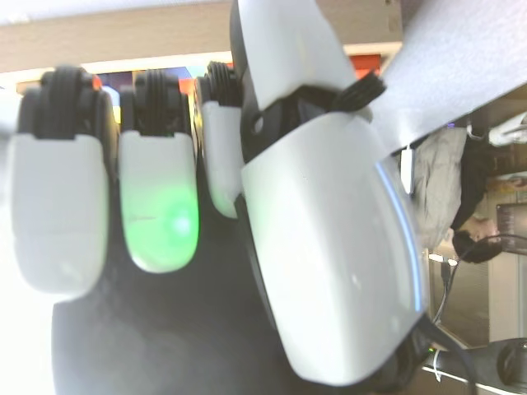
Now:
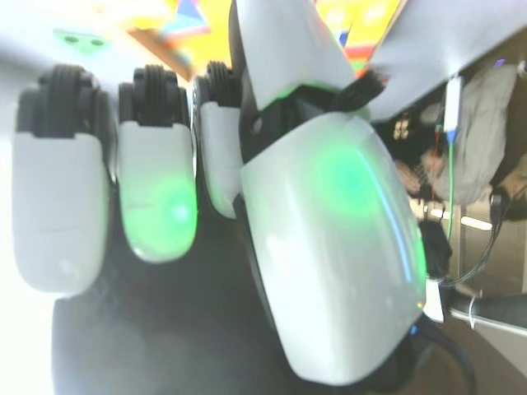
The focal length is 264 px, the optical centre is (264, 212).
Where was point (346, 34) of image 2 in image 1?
hidden
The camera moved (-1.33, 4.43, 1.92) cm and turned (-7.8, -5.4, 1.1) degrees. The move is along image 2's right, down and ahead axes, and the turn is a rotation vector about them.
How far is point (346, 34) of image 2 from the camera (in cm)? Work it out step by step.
In image 1: hidden, so can't triangulate
Depth ≈ 24.2 cm
